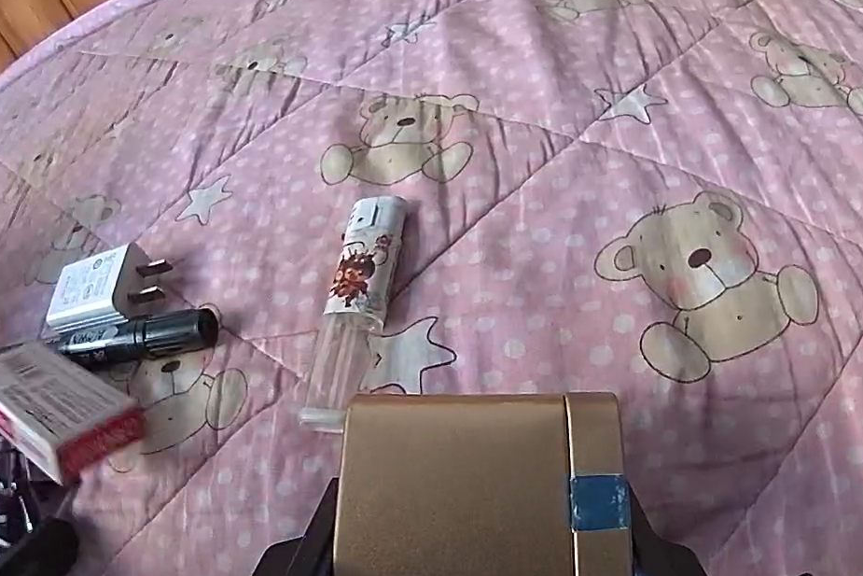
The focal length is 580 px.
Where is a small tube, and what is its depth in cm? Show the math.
Pixel: (375, 230)
Edges: (326, 306), (384, 320)
Span in the image = √((384 − 326)² + (320 − 306)²) = 60 px
True span ≈ 1.8 cm
Depth = focal length × true span ÷ span in the image = 580 × 1.8 ÷ 60 = 17.4 cm
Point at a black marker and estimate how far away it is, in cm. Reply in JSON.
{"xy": [162, 335], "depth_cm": 17.4}
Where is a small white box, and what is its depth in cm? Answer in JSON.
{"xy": [69, 419], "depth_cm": 14.9}
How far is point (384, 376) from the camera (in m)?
0.161
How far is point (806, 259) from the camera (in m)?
0.156
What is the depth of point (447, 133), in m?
0.208
